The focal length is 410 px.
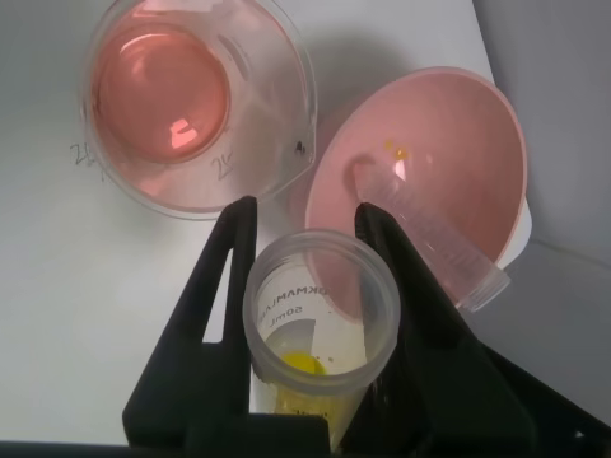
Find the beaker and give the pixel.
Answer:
(200, 103)

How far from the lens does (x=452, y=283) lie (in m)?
0.27

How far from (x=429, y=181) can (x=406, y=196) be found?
26mm

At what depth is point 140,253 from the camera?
0.24 m

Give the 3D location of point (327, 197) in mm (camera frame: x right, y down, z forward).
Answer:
(15, -21, 288)

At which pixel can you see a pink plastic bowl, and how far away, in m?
[490, 141], 0.262 m

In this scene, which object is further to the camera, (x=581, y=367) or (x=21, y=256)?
(x=581, y=367)

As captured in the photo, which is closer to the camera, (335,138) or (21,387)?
(335,138)

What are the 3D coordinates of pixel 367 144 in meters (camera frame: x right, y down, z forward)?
(0.041, -0.057, 0.283)

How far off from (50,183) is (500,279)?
0.855 feet

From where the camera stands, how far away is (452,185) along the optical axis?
0.952 feet

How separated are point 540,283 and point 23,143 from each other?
487mm

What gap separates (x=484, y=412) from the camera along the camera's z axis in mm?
66

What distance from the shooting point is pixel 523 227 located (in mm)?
396

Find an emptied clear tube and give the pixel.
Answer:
(433, 241)

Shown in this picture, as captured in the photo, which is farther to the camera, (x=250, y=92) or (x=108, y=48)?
(x=250, y=92)

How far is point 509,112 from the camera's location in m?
0.24

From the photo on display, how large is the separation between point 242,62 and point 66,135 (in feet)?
0.34

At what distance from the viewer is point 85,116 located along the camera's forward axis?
0.681ft

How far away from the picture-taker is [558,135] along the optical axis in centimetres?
31.6
